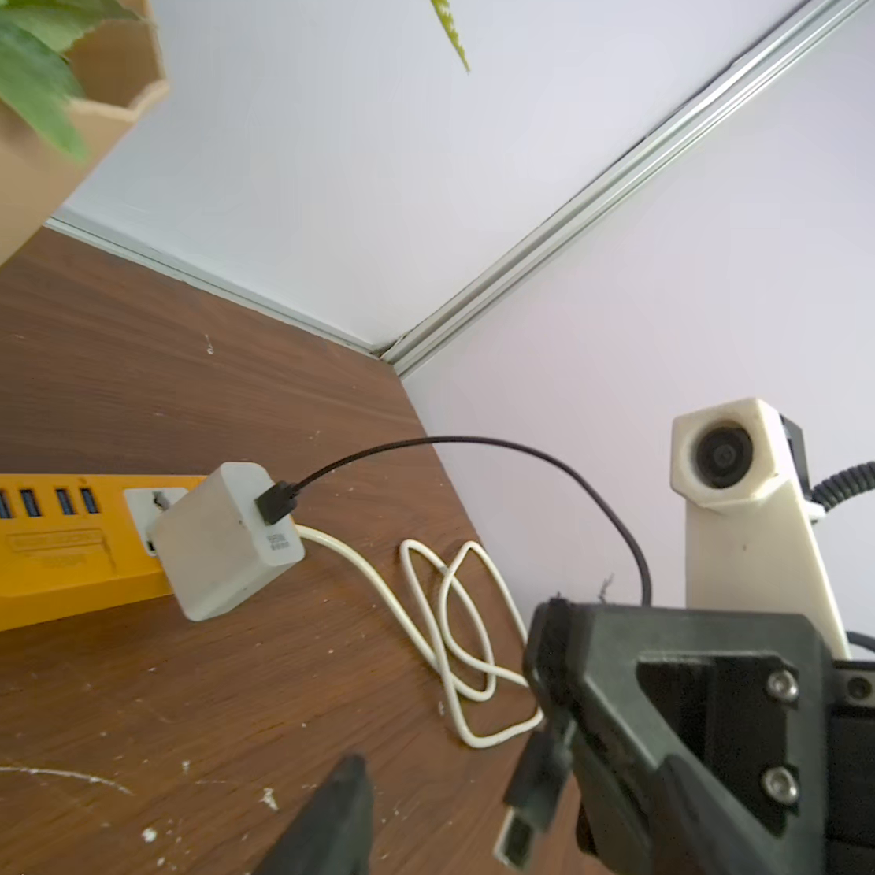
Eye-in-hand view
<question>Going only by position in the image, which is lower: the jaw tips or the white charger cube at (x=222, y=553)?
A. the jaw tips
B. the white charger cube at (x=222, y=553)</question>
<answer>A. the jaw tips</answer>
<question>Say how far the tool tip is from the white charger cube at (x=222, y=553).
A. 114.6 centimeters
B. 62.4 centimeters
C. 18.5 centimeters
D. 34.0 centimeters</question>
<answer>C. 18.5 centimeters</answer>
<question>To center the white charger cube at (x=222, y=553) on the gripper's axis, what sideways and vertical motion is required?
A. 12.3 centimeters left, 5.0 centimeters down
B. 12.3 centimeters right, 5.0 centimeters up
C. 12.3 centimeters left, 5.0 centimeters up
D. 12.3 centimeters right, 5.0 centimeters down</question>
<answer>A. 12.3 centimeters left, 5.0 centimeters down</answer>
